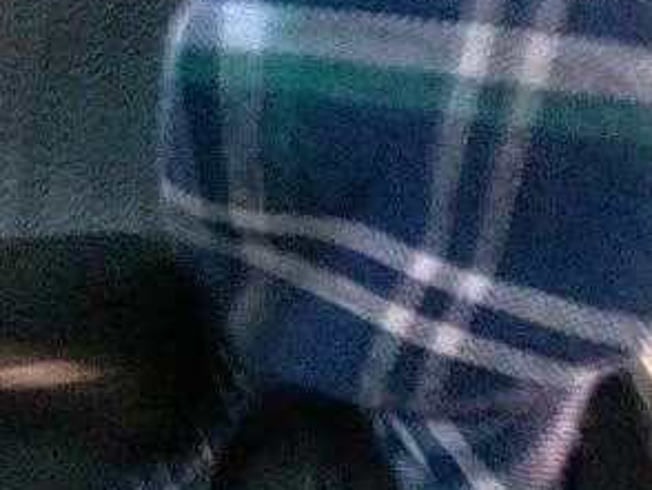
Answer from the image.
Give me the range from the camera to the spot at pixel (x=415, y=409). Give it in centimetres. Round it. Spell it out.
Six centimetres.

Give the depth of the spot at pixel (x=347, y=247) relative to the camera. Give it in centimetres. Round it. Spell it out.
Six centimetres.

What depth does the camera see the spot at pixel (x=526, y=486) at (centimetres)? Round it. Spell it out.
Six centimetres.

